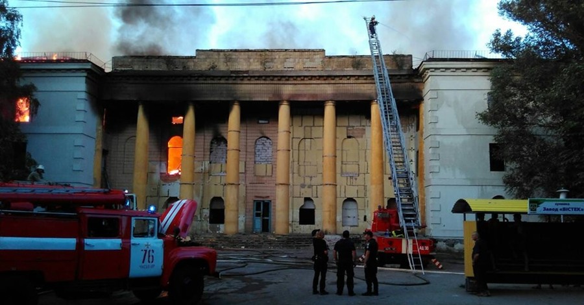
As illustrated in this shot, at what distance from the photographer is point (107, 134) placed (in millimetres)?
34594

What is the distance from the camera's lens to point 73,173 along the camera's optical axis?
2983 centimetres

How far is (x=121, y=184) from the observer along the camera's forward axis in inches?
1348

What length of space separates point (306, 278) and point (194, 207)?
5298 mm

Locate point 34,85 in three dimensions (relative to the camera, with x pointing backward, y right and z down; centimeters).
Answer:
(-2764, -1475, -384)

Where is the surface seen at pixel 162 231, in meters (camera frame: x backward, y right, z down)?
(-11.72, -3.14, 1.91)

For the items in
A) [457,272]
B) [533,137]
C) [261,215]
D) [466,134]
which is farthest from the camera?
[261,215]

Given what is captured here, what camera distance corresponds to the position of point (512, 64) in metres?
23.6

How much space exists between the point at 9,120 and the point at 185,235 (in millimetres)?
16778

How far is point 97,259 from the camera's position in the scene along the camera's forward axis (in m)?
10.3

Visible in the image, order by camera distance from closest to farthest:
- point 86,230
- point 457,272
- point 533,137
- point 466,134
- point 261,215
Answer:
point 86,230 → point 457,272 → point 533,137 → point 466,134 → point 261,215

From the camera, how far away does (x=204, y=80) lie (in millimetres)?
32094

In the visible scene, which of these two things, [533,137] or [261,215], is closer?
[533,137]

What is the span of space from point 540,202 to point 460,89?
57.2ft

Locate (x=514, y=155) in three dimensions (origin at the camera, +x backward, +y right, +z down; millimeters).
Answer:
(-23531, 10853, 142)

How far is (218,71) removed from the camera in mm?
31953

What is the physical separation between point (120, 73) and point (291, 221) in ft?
50.2

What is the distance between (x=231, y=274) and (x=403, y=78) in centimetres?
1917

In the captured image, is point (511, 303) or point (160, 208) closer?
point (511, 303)

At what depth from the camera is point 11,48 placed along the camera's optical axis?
24766mm

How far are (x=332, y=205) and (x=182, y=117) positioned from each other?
1280cm

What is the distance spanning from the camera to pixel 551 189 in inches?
835
